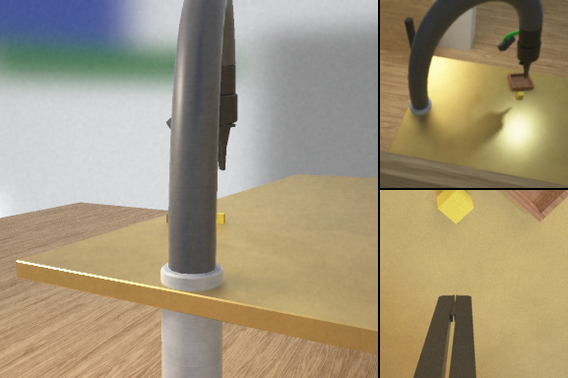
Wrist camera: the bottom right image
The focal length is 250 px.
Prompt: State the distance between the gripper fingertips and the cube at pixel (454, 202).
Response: 106 millimeters

